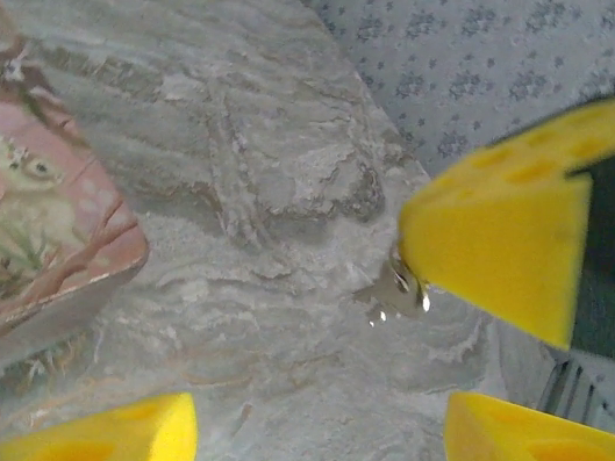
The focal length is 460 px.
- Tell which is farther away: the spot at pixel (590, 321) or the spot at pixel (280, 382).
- The spot at pixel (280, 382)
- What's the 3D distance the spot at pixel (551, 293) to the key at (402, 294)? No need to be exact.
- 3 centimeters
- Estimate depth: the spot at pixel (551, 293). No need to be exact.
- 9 centimeters
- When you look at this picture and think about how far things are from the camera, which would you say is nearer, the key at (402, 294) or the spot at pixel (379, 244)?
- The key at (402, 294)
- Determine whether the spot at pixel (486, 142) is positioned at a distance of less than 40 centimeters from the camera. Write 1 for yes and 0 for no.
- 0
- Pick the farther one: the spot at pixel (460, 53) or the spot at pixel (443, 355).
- The spot at pixel (460, 53)
